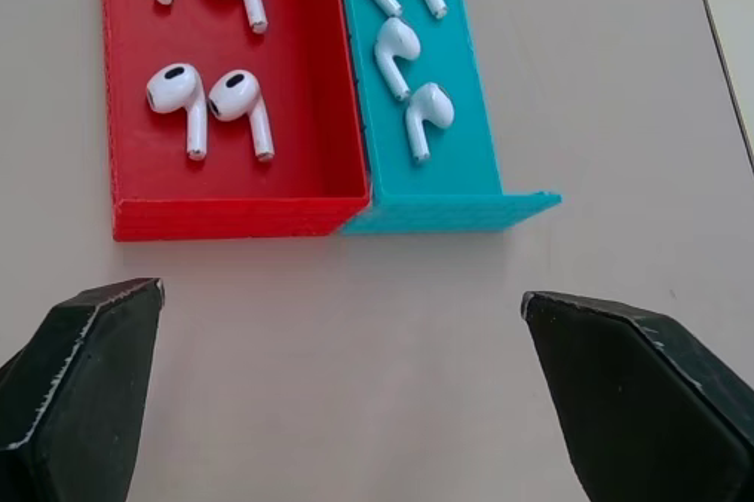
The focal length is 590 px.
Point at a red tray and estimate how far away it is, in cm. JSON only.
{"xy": [275, 202], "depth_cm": 16.5}
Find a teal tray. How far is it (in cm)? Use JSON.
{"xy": [463, 170], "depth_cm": 22.3}
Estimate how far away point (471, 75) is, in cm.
23.5
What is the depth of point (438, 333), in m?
0.20
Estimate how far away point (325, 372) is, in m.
0.19
